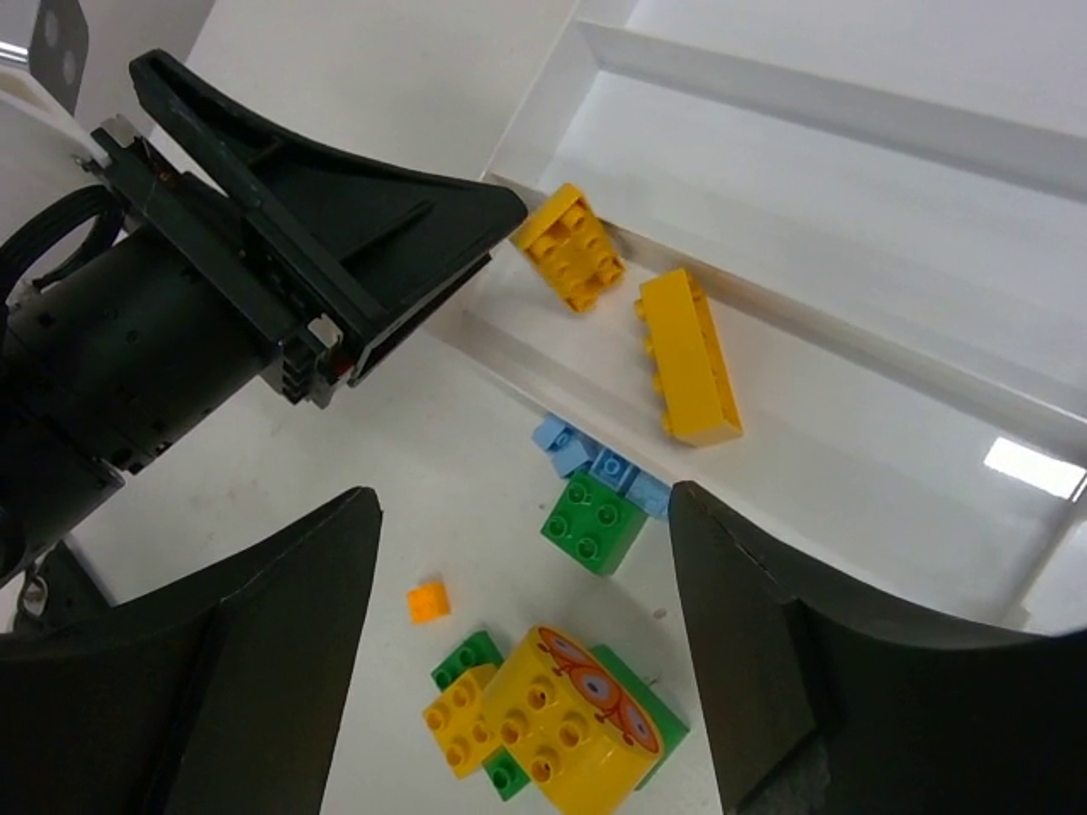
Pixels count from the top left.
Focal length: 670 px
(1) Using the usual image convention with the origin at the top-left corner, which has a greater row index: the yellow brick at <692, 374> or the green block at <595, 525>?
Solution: the green block
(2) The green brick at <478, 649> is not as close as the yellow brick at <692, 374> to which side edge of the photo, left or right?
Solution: right
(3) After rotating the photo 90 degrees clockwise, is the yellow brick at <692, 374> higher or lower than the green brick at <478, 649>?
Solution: lower
